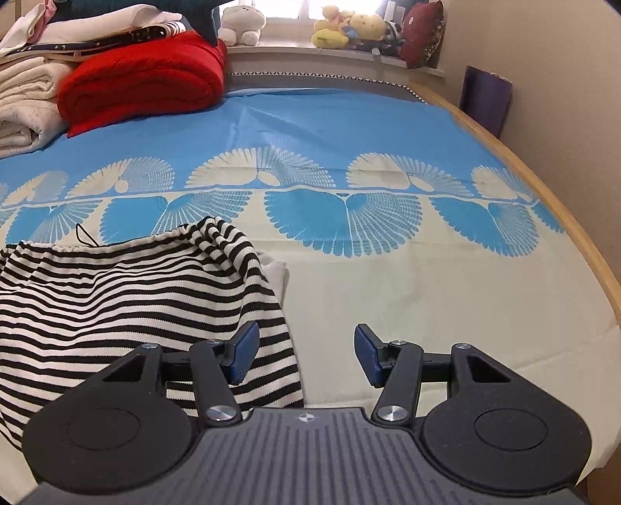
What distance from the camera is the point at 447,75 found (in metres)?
1.064

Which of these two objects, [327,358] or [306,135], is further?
[306,135]

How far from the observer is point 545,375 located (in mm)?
263

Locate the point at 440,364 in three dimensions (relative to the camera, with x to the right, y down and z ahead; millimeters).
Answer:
(43, 34, 84)

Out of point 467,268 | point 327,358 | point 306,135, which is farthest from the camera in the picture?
point 306,135

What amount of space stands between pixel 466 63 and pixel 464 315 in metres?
1.279

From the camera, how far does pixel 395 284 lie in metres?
0.358

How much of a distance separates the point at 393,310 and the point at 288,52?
3.962 ft

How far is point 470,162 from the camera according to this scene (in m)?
0.631

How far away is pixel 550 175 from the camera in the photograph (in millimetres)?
800

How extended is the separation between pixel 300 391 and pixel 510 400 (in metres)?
0.206

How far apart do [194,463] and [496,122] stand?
4.626 ft

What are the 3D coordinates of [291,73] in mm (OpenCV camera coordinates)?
(-73, -834, 1106)

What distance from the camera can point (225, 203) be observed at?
0.453 meters

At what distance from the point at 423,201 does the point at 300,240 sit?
0.817ft

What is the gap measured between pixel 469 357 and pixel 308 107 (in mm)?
870

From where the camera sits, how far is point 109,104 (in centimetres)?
66.6

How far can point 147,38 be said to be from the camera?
62.3cm

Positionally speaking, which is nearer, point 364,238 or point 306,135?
point 364,238

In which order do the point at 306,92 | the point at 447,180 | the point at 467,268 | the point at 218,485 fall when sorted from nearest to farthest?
the point at 218,485 → the point at 467,268 → the point at 447,180 → the point at 306,92

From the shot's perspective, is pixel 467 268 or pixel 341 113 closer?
pixel 467 268

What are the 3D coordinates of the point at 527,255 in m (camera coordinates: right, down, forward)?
(0.391, -0.010, 0.413)

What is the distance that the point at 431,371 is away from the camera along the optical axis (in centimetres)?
8.5
